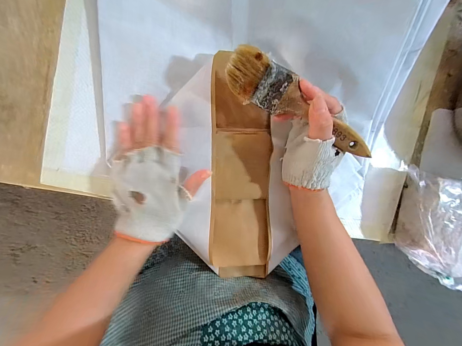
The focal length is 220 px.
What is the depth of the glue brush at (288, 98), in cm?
24.0
